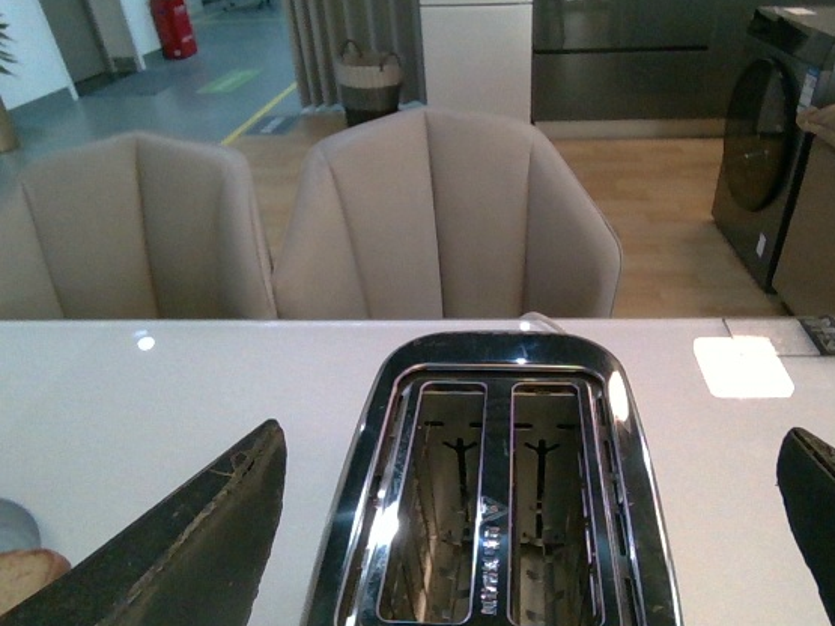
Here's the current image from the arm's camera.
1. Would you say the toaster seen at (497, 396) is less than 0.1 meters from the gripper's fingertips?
No
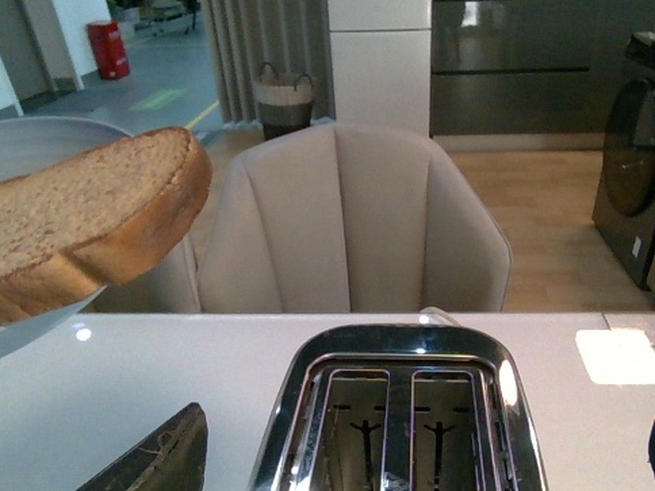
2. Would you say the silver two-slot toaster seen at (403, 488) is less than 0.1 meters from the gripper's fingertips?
No
